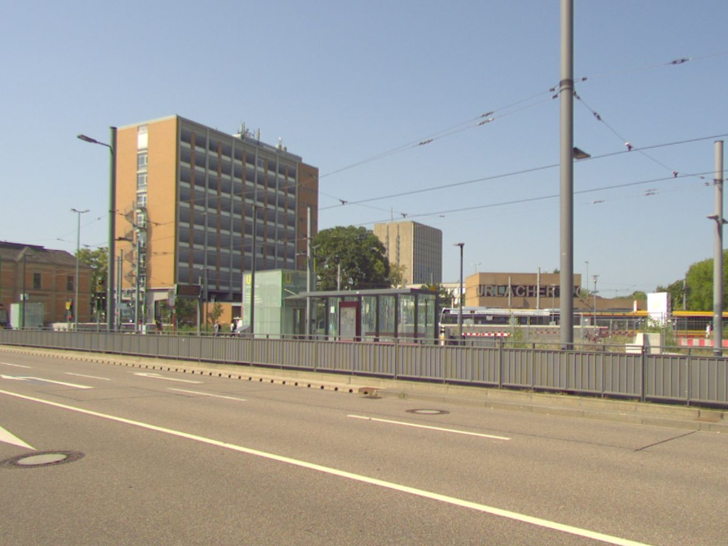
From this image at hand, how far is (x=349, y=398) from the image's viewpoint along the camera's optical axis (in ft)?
43.2

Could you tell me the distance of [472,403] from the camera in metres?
11.9

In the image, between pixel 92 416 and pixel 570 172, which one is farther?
pixel 570 172

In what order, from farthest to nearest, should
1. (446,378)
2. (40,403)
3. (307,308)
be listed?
(307,308) → (446,378) → (40,403)

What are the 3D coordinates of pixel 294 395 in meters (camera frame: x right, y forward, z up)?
(-1.49, 13.58, -2.60)

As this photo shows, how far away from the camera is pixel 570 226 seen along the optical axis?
11.6 meters

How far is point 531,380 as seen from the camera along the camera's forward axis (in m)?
11.7

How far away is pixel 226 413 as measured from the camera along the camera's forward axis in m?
10.1

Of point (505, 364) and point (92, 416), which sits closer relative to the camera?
point (92, 416)

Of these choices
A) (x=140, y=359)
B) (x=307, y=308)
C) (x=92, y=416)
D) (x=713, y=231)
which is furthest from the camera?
(x=307, y=308)

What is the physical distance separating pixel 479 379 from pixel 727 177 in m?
12.0

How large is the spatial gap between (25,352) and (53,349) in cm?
283

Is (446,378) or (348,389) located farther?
(348,389)

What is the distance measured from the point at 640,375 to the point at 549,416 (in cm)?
167

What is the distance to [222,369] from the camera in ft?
62.0

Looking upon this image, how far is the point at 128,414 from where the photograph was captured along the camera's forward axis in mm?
9832

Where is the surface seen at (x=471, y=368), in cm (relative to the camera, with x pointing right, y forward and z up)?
(223, 1266, -191)

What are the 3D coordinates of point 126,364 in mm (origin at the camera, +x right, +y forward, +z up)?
(-8414, 22567, -3182)

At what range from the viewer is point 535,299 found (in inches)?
2971

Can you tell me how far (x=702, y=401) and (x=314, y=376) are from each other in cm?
921

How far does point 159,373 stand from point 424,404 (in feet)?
35.2

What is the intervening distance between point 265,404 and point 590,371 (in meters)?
5.92

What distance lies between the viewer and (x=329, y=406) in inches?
451
